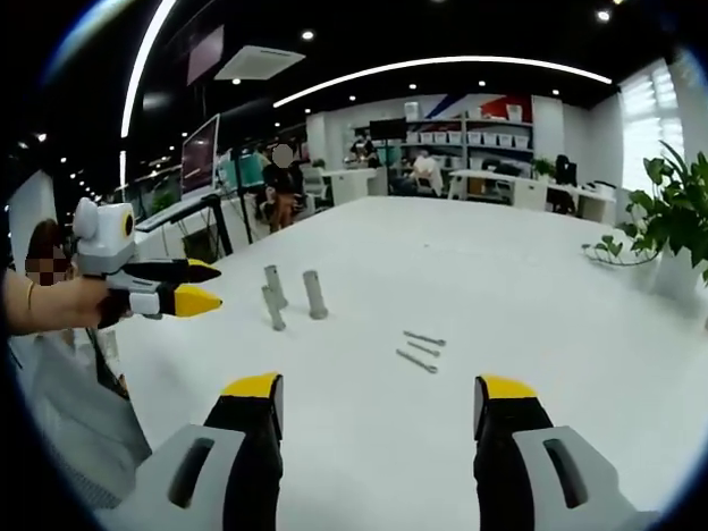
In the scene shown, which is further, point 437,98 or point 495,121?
point 437,98

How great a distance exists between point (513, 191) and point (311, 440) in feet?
10.454

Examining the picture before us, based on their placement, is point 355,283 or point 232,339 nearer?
point 232,339

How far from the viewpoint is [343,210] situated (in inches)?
36.42

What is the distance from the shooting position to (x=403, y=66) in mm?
3234

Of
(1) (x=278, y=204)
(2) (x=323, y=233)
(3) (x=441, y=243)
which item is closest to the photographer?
(3) (x=441, y=243)

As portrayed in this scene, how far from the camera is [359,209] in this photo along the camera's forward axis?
36.12 inches

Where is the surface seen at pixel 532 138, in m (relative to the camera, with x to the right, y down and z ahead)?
(3.627, -2.664, 3.427)

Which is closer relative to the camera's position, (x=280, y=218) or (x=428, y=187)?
(x=280, y=218)

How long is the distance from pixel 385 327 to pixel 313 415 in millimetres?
142

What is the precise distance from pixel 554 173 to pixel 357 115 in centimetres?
481.2

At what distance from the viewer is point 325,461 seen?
0.141 meters

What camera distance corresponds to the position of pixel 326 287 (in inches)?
15.58

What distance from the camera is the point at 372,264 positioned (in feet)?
1.494

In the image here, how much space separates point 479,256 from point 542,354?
10.82 inches

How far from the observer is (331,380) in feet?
0.725

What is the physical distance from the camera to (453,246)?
50.1 centimetres

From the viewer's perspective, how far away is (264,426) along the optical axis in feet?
0.207

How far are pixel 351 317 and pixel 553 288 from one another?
13.37 inches

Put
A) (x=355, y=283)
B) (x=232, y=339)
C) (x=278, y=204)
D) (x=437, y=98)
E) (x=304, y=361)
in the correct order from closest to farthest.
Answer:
1. (x=304, y=361)
2. (x=232, y=339)
3. (x=355, y=283)
4. (x=278, y=204)
5. (x=437, y=98)

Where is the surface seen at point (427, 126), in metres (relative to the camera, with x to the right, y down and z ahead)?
(1.642, -3.227, 4.717)

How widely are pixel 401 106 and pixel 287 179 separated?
4332 millimetres

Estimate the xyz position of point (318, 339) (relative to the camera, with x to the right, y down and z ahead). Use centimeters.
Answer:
(-4.4, 9.0, 28.0)
